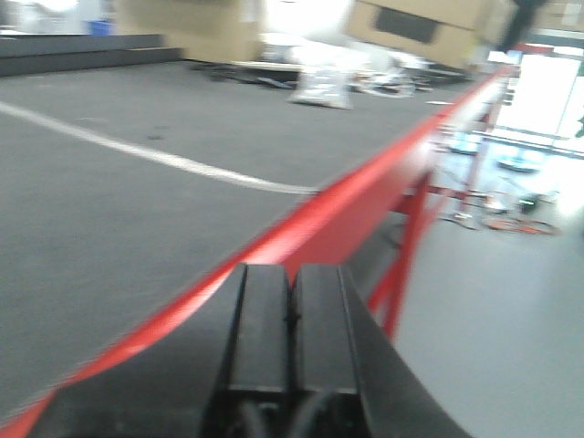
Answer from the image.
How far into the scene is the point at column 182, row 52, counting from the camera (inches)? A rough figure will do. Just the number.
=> 60
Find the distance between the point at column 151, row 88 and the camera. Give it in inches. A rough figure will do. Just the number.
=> 43
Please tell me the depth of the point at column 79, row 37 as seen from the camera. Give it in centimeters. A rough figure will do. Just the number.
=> 106
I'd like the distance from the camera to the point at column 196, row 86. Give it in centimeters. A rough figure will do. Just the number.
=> 117
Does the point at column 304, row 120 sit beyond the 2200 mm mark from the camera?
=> no
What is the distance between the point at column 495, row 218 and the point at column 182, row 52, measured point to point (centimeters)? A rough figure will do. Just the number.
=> 192
